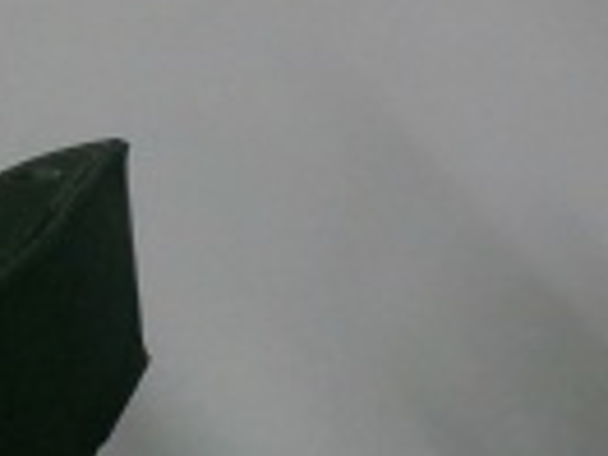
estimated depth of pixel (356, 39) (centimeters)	16.7
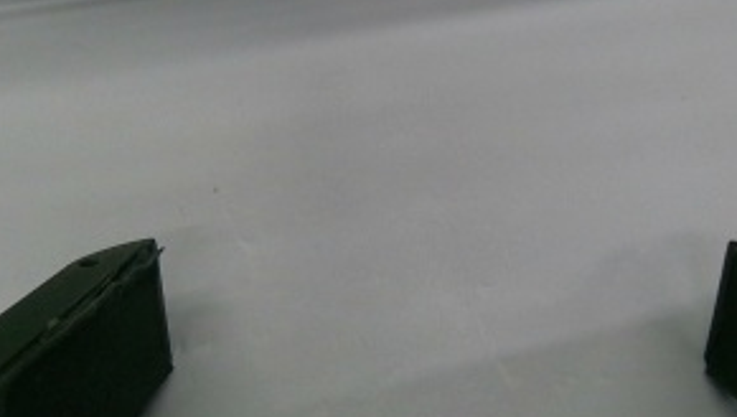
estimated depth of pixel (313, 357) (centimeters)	9.9
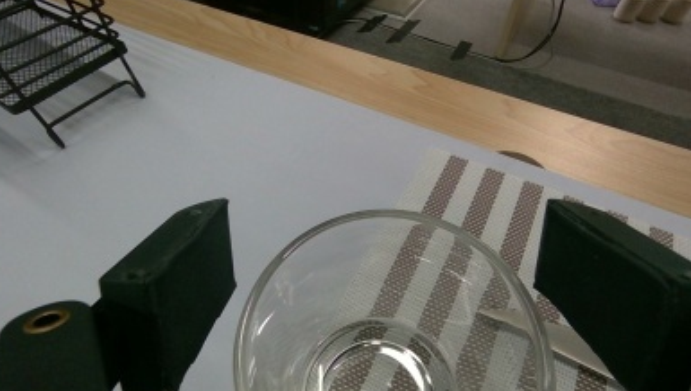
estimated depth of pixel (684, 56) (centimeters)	135.8
